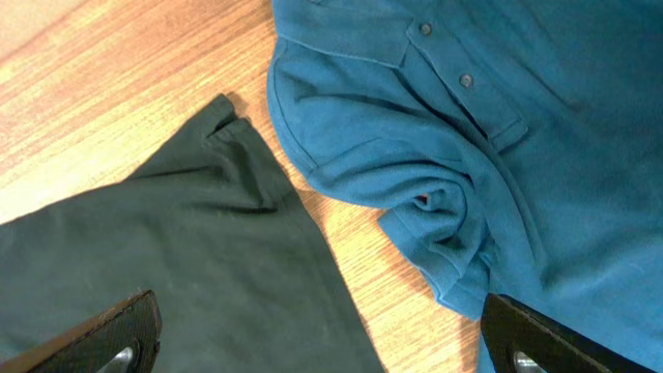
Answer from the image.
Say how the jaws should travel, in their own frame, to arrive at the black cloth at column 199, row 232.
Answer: left 120 mm / down 96 mm / forward 189 mm
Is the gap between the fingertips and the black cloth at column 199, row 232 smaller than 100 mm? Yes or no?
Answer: no
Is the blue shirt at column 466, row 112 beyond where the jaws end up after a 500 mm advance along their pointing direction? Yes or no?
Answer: no
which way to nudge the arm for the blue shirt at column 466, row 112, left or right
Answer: right
